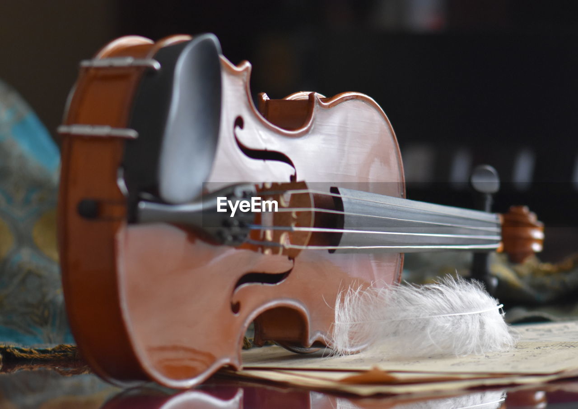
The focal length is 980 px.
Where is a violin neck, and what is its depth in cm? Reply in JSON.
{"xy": [412, 225], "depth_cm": 73.3}
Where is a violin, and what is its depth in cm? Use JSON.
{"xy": [190, 231], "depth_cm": 57.3}
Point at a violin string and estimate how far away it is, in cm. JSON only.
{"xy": [367, 231], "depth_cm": 69.5}
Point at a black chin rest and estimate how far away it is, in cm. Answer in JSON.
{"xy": [175, 122], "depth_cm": 56.0}
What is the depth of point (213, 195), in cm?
58.2
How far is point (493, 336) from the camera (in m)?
0.688
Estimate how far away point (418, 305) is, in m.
0.663
